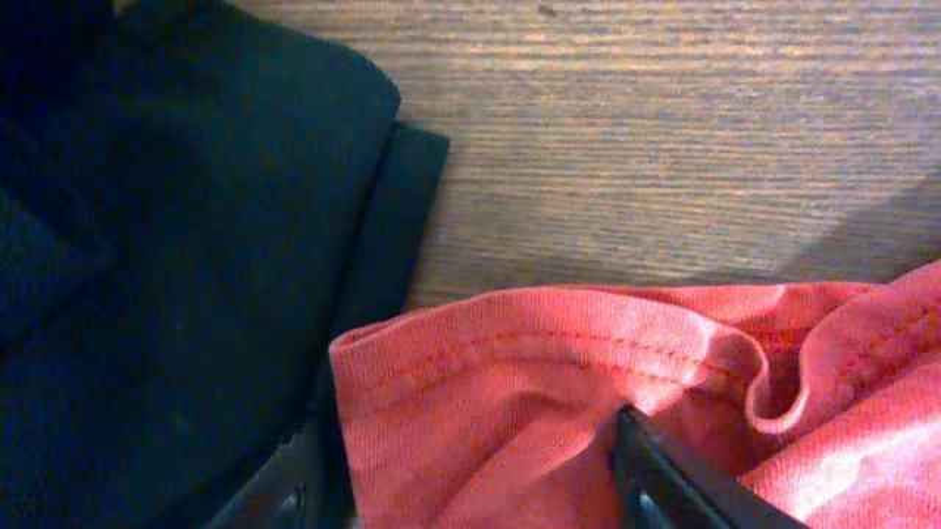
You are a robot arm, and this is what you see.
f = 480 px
Suppose the dark garment @ column 221, row 178 gets flicked horizontally so it crosses the whole picture before leaving. Does it go left or right?
Answer:
right
Pushing it toward the image centre, which direction does the dark garment @ column 221, row 178 go: right or left?
Answer:
right
